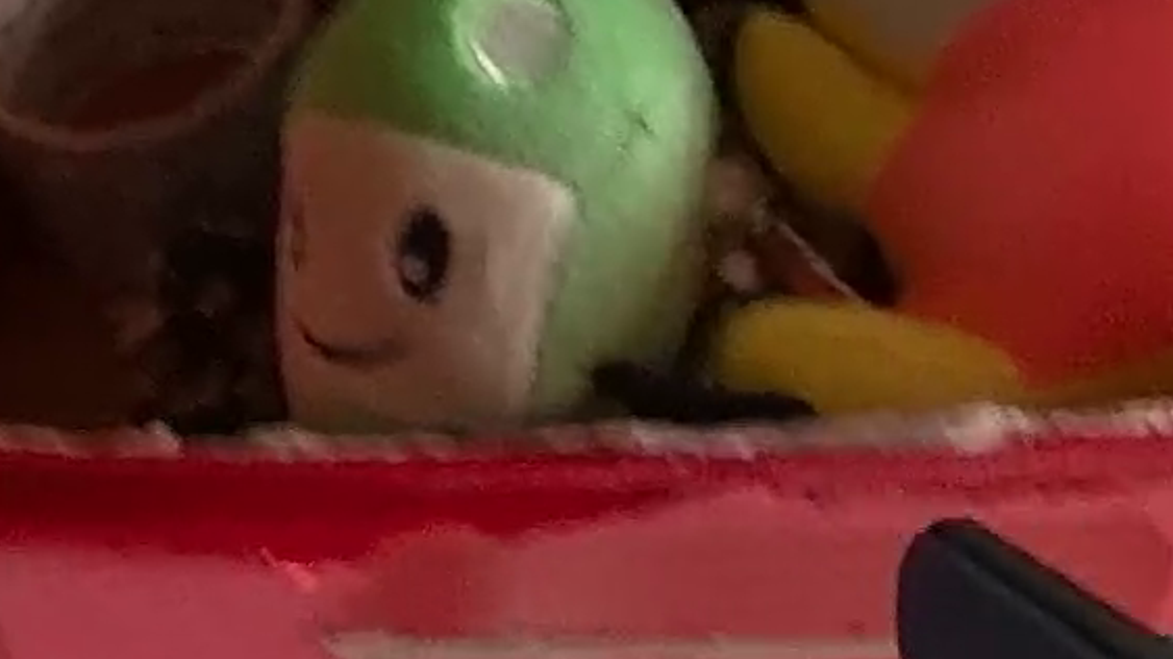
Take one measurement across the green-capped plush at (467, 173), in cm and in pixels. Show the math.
Actual size ≈ 6.7 cm
Opposite edges: (286, 163), (702, 186)
Apparent size = sqrt((702 - 286)^2 + (186 - 163)^2) = 417 px
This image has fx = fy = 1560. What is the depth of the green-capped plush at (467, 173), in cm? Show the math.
Depth = focal length * actual size / apparent size = 1560 * 6.7 / 417 = 25.1 cm
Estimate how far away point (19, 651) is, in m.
0.253
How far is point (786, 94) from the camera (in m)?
0.281
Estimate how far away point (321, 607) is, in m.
0.221
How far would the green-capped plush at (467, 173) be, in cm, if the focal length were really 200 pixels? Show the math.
Depth = focal length * actual size / apparent size = 200 * 6.7 / 417 = 3.2 cm
